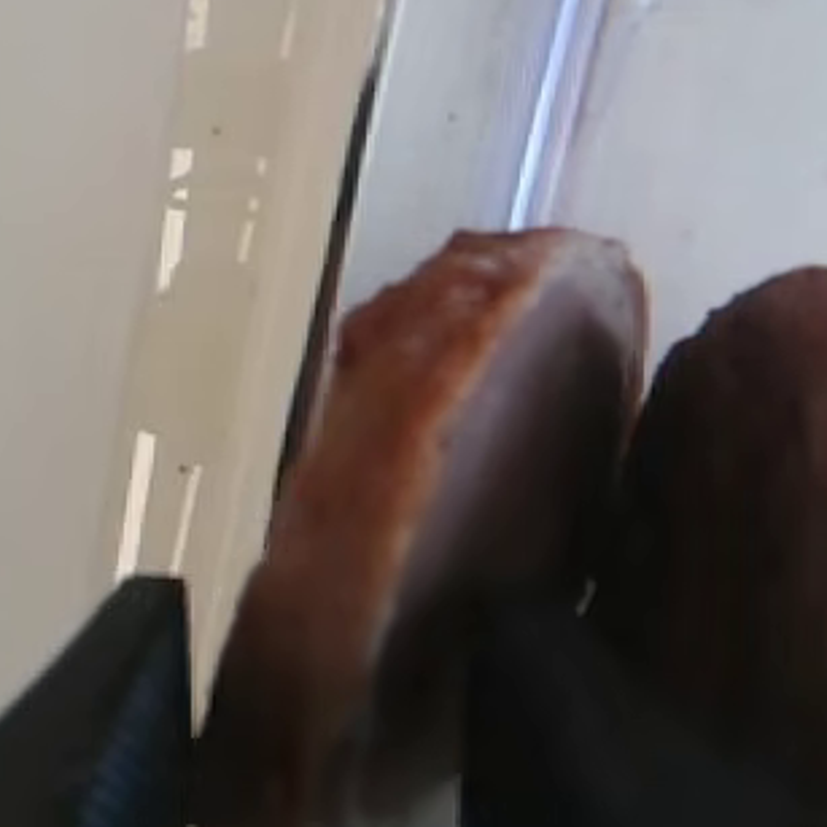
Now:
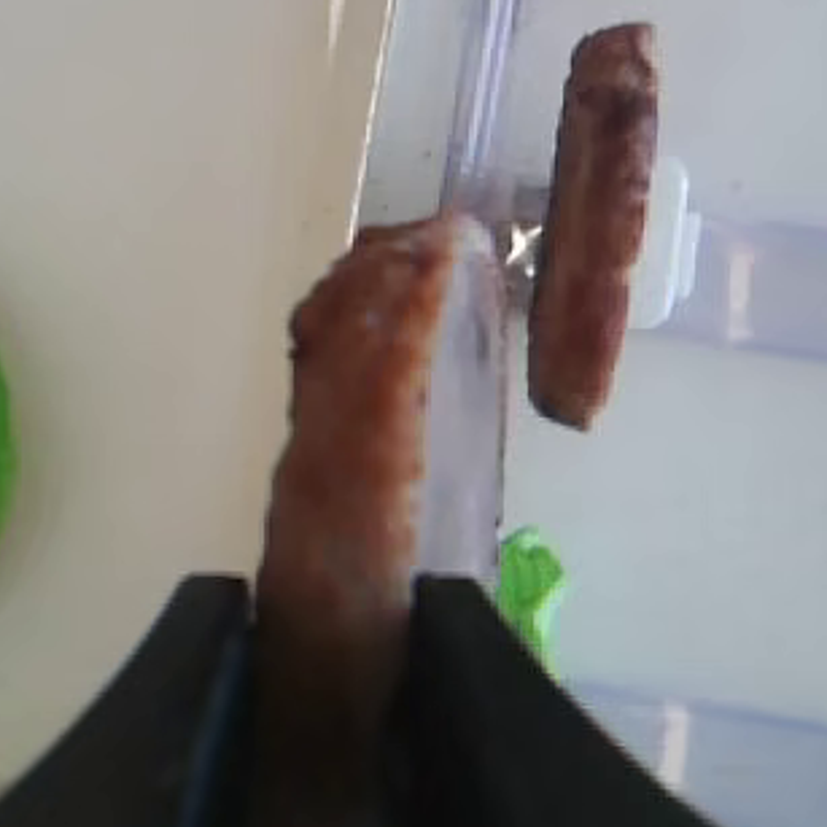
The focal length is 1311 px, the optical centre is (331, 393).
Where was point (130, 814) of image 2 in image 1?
on the gripper
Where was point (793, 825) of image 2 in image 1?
out of view
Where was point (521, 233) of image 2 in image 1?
hidden
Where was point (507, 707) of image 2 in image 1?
on the gripper
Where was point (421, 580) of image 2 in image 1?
on the gripper
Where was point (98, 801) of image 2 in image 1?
on the gripper
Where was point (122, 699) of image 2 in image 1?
on the gripper
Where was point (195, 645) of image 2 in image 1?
on the gripper
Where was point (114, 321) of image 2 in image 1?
out of view
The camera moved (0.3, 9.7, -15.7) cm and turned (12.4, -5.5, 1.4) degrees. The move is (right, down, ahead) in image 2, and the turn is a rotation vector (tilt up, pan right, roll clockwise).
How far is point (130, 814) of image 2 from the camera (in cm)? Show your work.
Same point in image 1: it moves with the camera, so can't triangulate
Depth ~ 7.9 cm
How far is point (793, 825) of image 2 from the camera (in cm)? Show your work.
Same point in image 1: out of view, so can't triangulate
Depth ~ 33.3 cm
